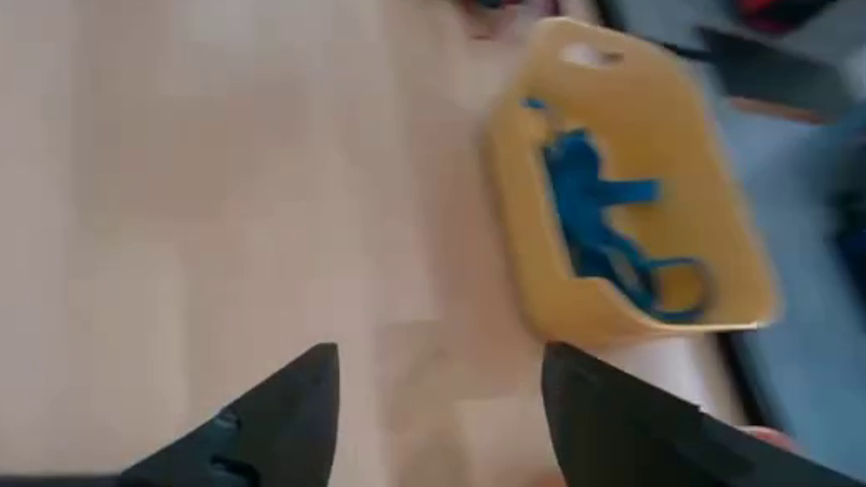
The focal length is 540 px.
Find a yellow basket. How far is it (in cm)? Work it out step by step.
Location: (615, 86)
Opposite edges: (502, 207), (722, 157)
Size in pixels = sqrt((722 - 502)^2 + (207 - 157)^2) = 226 px
Physical size ≈ 15.4 cm
Depth = focal length * physical size / size in pixels = 540 * 15.4 / 226 = 36.8 cm
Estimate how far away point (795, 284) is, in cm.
215.1
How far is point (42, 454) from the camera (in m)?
0.210
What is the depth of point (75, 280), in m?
0.238
